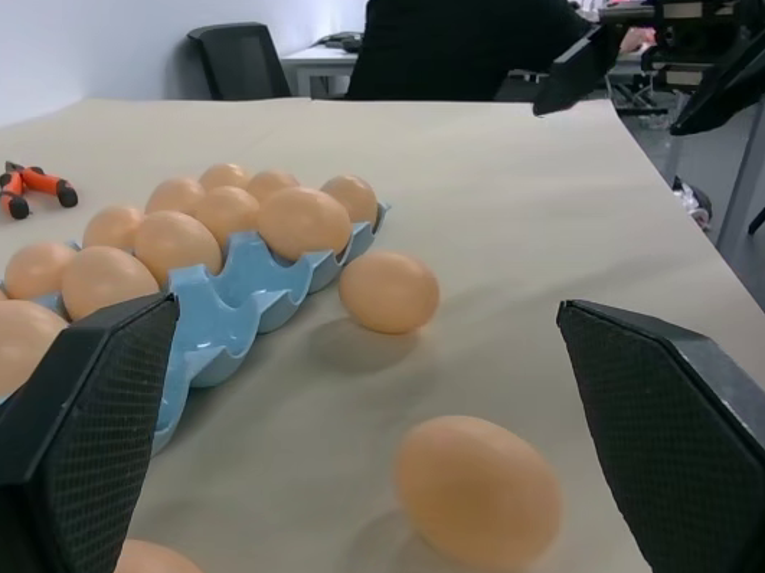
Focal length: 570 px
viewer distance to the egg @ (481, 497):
15.4cm
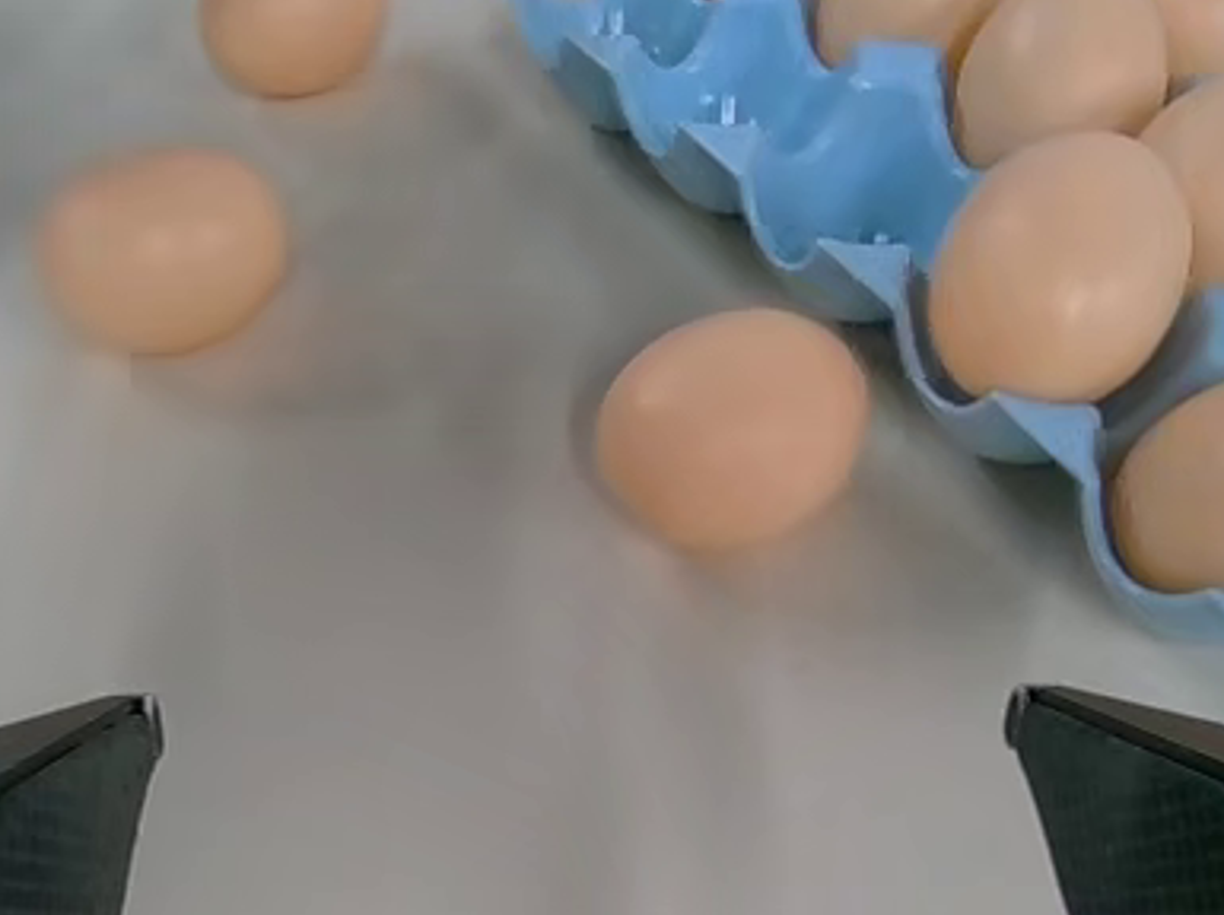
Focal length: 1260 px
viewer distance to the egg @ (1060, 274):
21.7cm
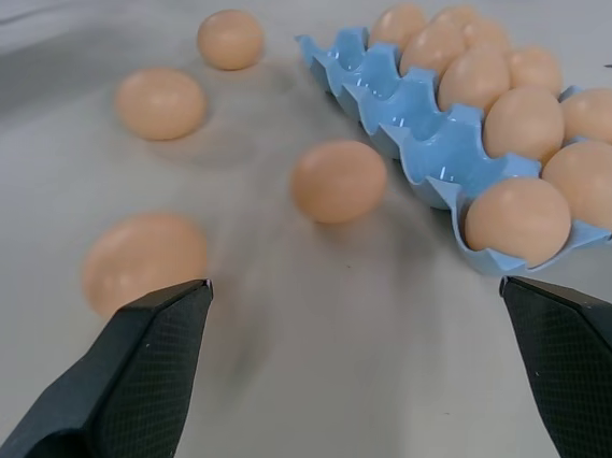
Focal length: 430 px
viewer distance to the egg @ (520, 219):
18.6cm
